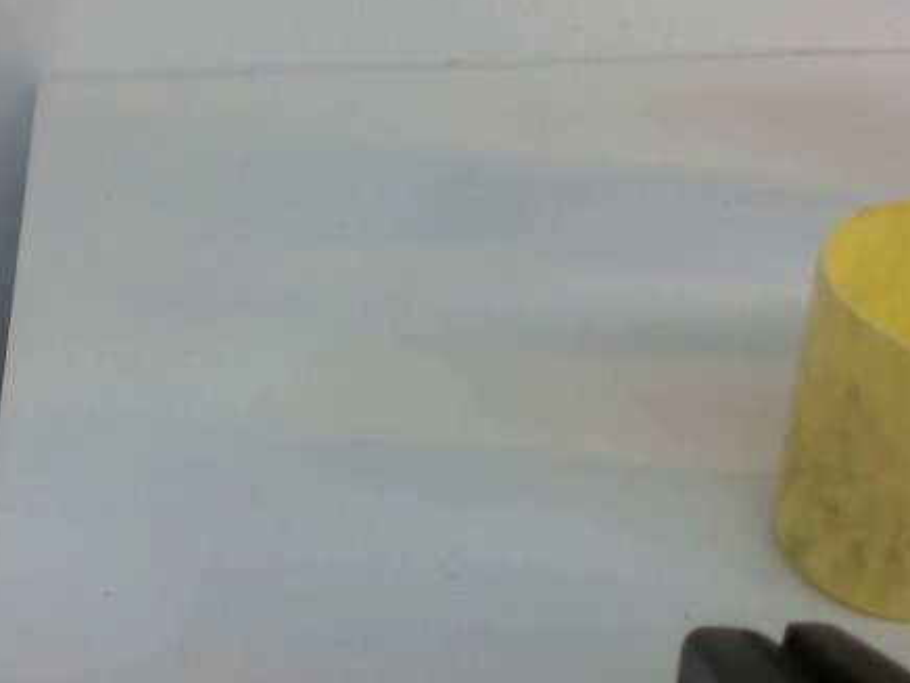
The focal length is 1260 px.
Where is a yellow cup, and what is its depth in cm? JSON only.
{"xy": [879, 435], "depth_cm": 29.3}
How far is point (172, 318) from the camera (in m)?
0.443
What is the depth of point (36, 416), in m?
0.400
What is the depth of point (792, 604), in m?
0.337
